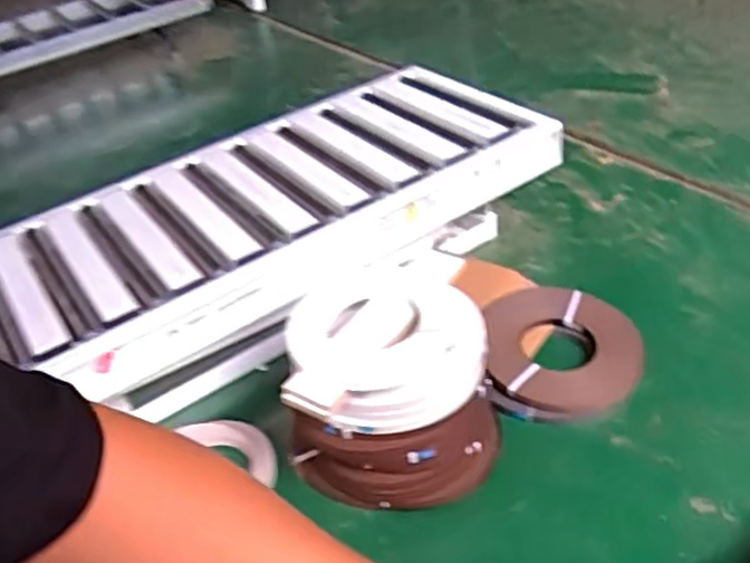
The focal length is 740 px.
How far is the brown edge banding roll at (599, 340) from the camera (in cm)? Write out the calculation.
Edge pixels: (488, 353), (644, 353)
True size ≈ 38.0 cm
Size in the image = 644 - 488 = 156 px
Distance from the camera = focal length · true size / size in the image = 740 · 38.0 / 156 = 180.3 cm
